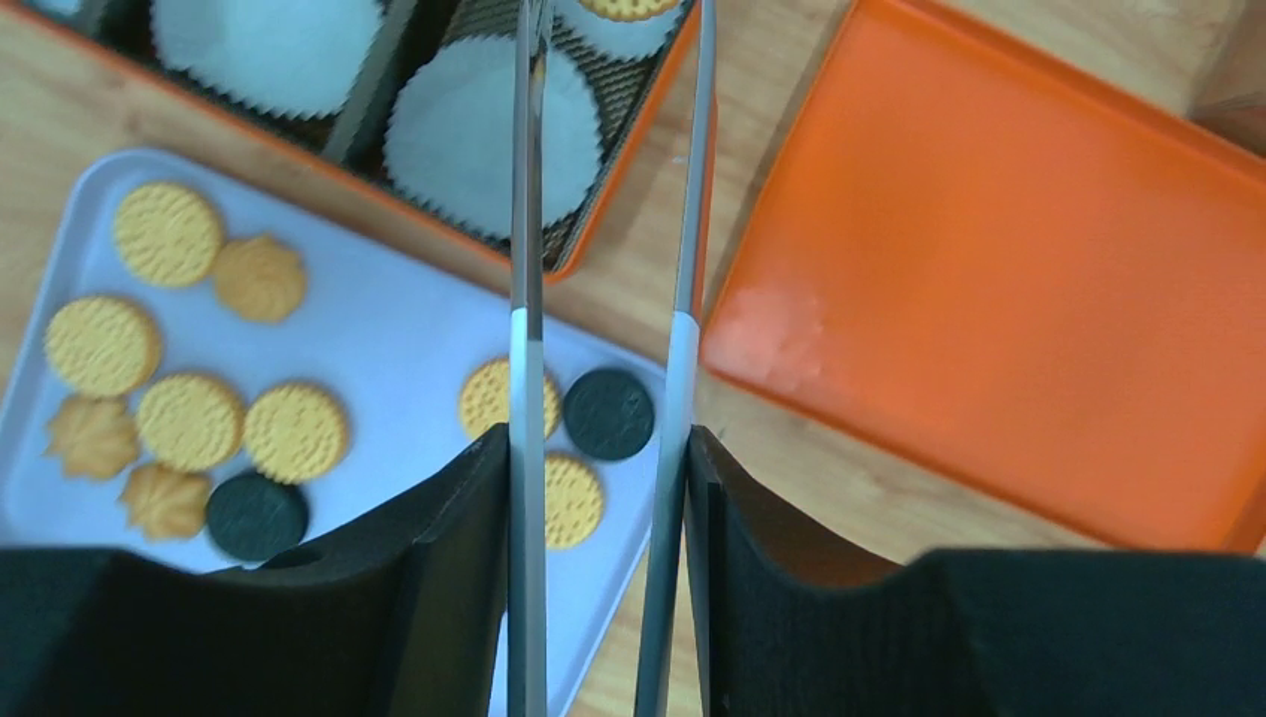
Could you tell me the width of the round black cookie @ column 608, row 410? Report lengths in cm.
4.3 cm
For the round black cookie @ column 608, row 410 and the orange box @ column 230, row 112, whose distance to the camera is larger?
The round black cookie
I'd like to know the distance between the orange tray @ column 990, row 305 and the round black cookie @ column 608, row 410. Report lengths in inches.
8.0 in
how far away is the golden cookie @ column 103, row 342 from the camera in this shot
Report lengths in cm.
29.6 cm
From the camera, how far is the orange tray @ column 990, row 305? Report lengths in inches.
12.9 in
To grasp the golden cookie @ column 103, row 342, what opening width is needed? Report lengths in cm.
4.8 cm
